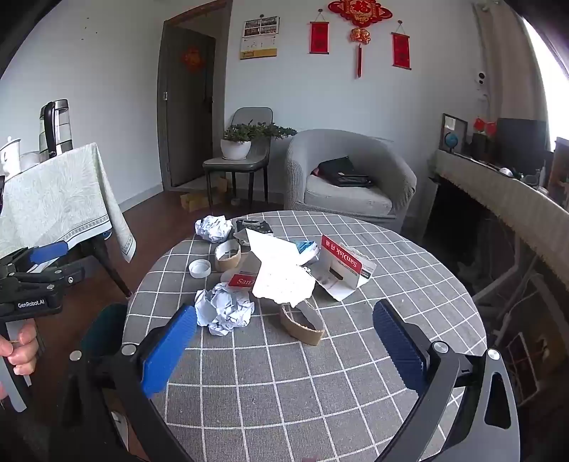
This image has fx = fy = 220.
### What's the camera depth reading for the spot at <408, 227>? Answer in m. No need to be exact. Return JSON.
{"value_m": 1.6}

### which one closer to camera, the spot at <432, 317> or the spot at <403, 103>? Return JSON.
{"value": "spot at <432, 317>"}

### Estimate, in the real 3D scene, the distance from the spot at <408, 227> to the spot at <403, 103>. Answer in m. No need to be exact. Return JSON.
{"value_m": 1.0}

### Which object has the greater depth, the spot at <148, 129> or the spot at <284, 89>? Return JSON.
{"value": "spot at <148, 129>"}

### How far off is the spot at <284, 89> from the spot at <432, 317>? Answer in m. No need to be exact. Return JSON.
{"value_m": 1.7}

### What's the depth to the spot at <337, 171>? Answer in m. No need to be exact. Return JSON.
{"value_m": 1.3}

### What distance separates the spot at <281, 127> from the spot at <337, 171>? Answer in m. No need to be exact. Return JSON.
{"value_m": 0.5}

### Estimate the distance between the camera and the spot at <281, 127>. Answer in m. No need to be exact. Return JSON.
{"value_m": 1.4}

